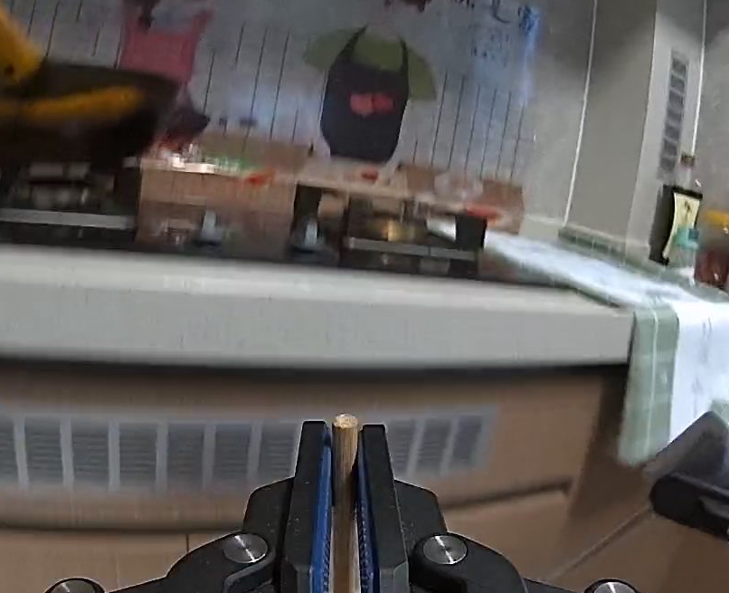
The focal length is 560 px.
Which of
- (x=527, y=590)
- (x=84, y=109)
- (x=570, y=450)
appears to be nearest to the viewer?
(x=527, y=590)

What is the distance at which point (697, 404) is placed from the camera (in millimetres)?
608

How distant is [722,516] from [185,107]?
898mm

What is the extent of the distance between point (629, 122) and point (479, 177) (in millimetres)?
361

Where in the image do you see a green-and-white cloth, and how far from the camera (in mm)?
(707, 358), 612 mm

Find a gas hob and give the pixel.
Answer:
(219, 213)

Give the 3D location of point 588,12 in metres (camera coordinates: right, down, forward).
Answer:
(0.534, -0.663, 1.114)

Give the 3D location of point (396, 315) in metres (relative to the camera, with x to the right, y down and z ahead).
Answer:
(0.024, 0.014, 0.420)

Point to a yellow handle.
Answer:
(0, 39)

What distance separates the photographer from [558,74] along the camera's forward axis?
1.12 metres

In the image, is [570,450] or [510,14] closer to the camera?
[570,450]

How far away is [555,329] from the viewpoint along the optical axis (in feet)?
1.62

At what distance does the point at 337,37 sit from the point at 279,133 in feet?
0.67

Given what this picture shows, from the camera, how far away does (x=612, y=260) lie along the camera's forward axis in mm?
985

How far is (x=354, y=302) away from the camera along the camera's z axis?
0.40 meters

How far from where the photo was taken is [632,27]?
3.367 feet

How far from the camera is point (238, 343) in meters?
0.38

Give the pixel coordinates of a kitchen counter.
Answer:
[120, 303]

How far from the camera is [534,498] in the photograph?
1.974ft

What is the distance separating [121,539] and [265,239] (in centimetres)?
32.3

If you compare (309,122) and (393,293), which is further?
(309,122)
